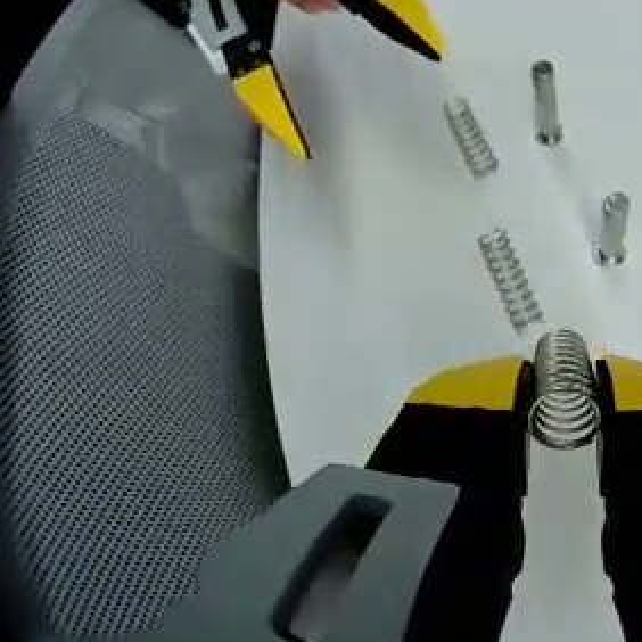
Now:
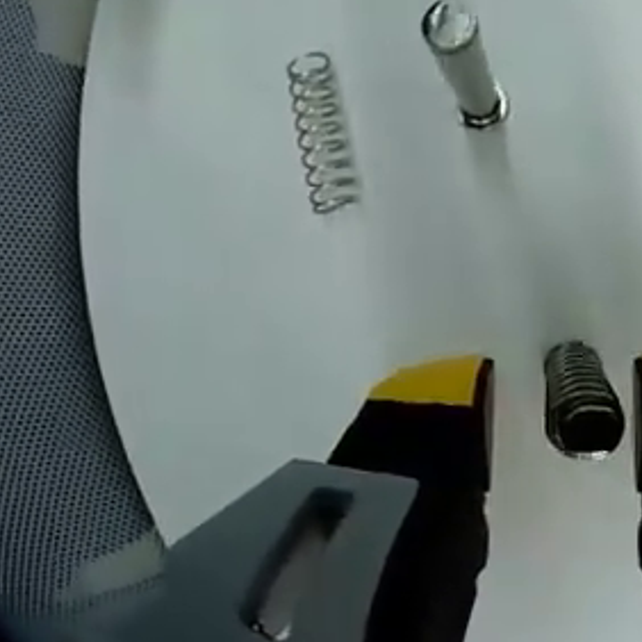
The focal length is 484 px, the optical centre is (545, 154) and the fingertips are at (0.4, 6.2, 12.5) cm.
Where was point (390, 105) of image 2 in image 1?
[550, 261]
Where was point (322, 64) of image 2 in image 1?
[500, 237]
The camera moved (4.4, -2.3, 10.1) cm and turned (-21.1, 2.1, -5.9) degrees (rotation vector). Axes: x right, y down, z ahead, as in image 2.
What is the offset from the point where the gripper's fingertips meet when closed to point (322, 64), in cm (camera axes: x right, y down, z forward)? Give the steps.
Match in image 1: (500, 237)
Lens distortion: too large to triangulate
Estimated depth ≈ 15.5 cm
Right of the camera ≈ -7.8 cm
Down from the camera ≈ -3.1 cm
Offset = (right, down, depth) - fingertips = (-7.8, -3.1, 15.5) - (0.4, 6.2, 12.5) = (-8.2, -9.3, 3.0) cm
Between the fingers? no
